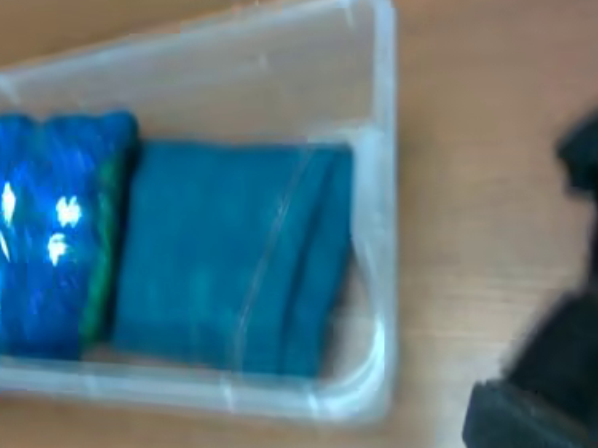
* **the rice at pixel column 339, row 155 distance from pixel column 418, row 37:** Not in this picture
